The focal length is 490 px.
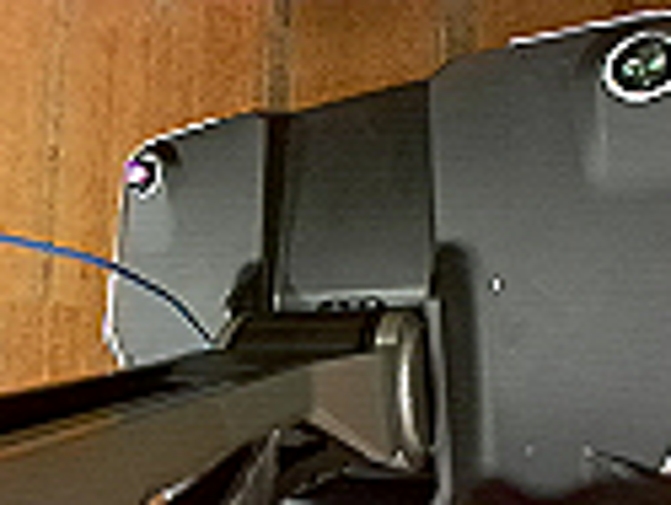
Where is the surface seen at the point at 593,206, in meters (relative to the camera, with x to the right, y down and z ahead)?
(0.204, -0.036, 0.377)

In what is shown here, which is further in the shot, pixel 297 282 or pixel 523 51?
pixel 297 282

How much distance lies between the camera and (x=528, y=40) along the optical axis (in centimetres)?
42.2

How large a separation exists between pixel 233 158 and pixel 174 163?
0.292 feet

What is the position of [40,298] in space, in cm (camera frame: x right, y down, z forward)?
(-69.5, 10.8, 117.2)

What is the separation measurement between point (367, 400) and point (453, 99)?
283 millimetres

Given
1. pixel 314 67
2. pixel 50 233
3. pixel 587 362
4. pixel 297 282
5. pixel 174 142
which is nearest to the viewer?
pixel 587 362

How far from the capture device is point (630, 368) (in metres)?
0.347

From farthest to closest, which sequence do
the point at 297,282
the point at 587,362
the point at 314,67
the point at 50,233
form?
the point at 50,233, the point at 314,67, the point at 297,282, the point at 587,362

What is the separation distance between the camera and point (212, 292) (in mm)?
534

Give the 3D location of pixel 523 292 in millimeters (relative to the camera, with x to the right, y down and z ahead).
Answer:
(152, 33, 387)

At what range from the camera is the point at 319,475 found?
0.973ft

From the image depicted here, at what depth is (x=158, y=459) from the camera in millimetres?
172

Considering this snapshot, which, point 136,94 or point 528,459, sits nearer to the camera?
point 528,459

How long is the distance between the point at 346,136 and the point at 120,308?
13.44 inches

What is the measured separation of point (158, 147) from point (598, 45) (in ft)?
1.600

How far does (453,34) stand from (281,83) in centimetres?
30.0

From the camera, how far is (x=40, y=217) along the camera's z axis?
3.938ft

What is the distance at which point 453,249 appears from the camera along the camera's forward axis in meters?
0.416

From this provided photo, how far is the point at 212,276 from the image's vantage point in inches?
21.19

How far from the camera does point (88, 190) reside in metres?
1.101

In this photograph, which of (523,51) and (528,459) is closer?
(528,459)

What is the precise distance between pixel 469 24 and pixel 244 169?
1.386ft
